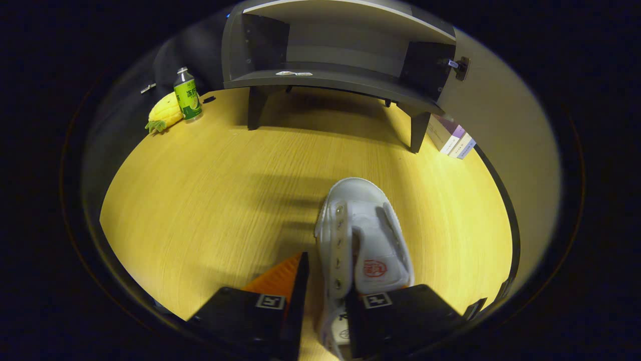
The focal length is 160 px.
<question>Which is at less depth: the surface at (412, 114) or the grey shoe cabinet at pixel (341, 80)?</question>
<answer>The grey shoe cabinet at pixel (341, 80).</answer>
<question>Farther one, the surface at (249, 109) or the wooden tabletop at pixel (210, 200)?</question>
<answer>The surface at (249, 109).</answer>
<question>How far is the wooden tabletop at pixel (210, 200) away from the small pale sticker at pixel (304, 74)? No need to be exact.</question>
<answer>25 centimetres.</answer>
<question>Range to the small pale sticker at pixel (304, 74)? No need to be exact.</question>
<answer>19 centimetres.</answer>
<question>Which one is more distant from the lens: the surface at (212, 187) or the surface at (222, 86)?</question>
<answer>The surface at (222, 86).</answer>
<question>Which is closest to the camera between the surface at (287, 92) and the surface at (458, 235)?</question>
<answer>The surface at (458, 235).</answer>
